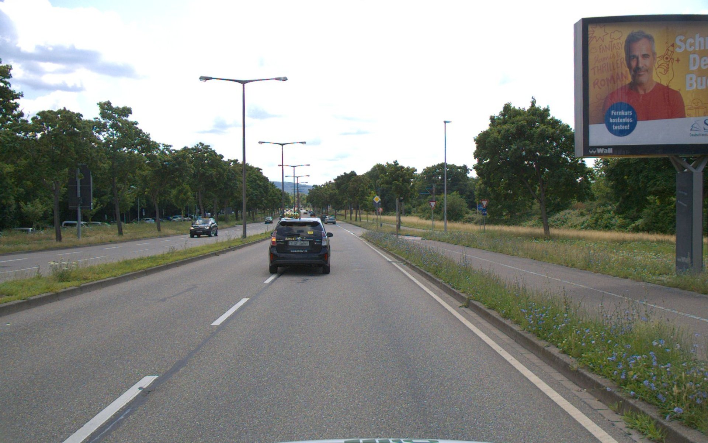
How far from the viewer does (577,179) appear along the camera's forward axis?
155 ft

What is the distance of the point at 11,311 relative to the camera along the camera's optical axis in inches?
366

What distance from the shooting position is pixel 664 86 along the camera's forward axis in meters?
12.8

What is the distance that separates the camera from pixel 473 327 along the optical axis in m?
8.70

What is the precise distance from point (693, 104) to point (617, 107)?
1669 mm

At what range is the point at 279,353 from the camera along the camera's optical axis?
6.87m

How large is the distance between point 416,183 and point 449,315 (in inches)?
2429

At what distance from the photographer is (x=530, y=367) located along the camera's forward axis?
642 cm

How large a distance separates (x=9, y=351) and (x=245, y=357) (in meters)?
2.77

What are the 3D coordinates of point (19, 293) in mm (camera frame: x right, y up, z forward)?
(-5943, -1259, 10399)

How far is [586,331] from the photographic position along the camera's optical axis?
6263mm

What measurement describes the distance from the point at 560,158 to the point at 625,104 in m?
41.1

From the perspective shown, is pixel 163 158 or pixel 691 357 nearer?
pixel 691 357

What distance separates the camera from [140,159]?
50900mm

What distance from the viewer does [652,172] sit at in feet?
130

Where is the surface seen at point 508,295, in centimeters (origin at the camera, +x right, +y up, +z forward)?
(238, -118, 953)

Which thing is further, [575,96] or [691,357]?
[575,96]

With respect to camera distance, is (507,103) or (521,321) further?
(507,103)

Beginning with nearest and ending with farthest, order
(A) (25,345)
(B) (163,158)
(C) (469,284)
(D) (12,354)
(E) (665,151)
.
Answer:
(D) (12,354), (A) (25,345), (C) (469,284), (E) (665,151), (B) (163,158)

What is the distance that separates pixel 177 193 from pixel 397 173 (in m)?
27.8

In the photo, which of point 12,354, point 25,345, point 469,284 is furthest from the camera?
point 469,284

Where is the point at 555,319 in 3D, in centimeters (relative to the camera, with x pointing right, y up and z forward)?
(245, -121, 743)

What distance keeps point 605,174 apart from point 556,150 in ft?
15.3
